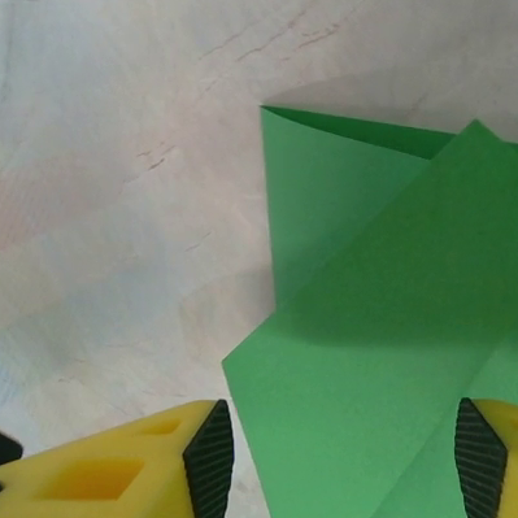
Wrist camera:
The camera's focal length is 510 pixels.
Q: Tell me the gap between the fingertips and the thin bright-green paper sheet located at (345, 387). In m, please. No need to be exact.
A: Approximately 0.02 m
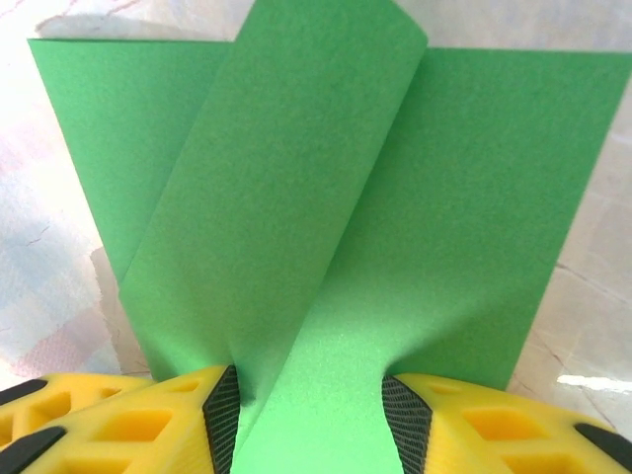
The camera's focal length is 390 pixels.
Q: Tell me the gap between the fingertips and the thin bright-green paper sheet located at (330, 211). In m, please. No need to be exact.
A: Approximately 0.05 m
